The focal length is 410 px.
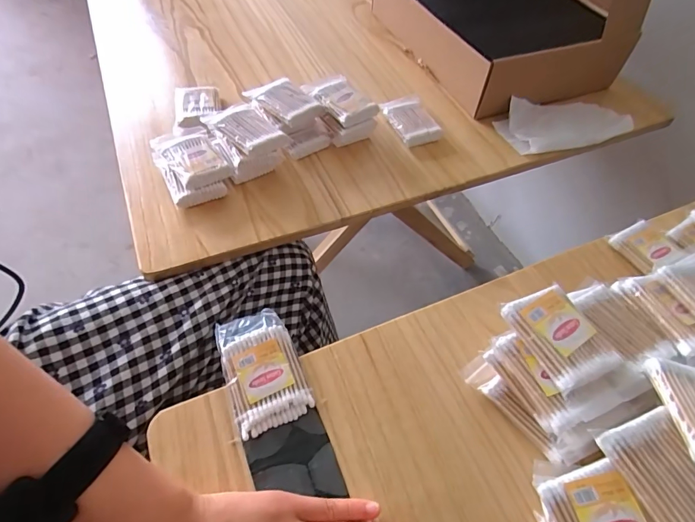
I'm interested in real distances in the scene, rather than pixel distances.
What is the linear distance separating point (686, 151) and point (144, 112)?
0.930 metres

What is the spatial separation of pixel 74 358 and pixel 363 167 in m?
0.369

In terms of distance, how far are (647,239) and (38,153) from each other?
1.555 meters

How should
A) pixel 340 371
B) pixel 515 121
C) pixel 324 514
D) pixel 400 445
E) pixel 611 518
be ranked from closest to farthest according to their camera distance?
pixel 611 518, pixel 324 514, pixel 400 445, pixel 340 371, pixel 515 121

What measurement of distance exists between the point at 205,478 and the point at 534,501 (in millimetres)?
240

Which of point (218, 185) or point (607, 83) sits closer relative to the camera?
point (218, 185)

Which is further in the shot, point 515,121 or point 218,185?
point 515,121

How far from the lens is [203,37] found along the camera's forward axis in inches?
27.57

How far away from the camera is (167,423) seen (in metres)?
0.325

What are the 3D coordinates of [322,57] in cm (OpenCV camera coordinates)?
(-4.2, -34.9, 70.8)

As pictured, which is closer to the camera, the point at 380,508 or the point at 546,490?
the point at 546,490

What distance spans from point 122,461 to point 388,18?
716 mm

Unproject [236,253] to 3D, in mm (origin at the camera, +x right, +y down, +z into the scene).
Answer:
(-117, -8, 434)

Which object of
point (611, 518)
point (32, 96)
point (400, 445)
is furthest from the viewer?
point (32, 96)

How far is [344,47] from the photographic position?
0.722 metres

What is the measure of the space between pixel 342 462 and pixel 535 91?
540 millimetres

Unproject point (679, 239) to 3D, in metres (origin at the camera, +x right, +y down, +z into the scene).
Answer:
(0.352, -0.022, 0.436)

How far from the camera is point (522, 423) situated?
12.79 inches

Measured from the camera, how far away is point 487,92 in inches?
21.34

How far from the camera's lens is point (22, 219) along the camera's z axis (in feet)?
3.668

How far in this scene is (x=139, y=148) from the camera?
1.648ft

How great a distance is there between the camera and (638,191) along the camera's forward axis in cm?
85.3

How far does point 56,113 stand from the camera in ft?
4.505
